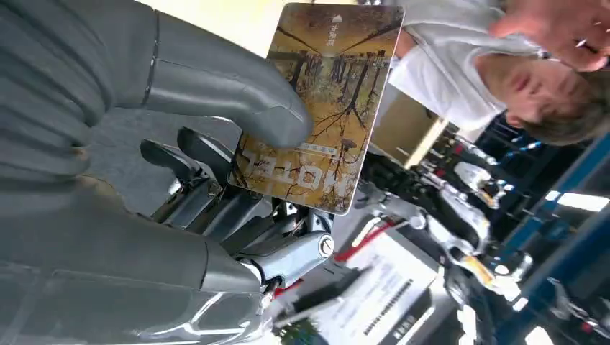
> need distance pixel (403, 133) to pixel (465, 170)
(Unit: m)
1.79
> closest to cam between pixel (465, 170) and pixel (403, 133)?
pixel (403, 133)
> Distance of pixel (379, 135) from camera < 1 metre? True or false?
false
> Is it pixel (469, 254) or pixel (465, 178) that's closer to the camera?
pixel (469, 254)
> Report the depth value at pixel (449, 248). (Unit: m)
1.71
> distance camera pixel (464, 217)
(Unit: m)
1.81
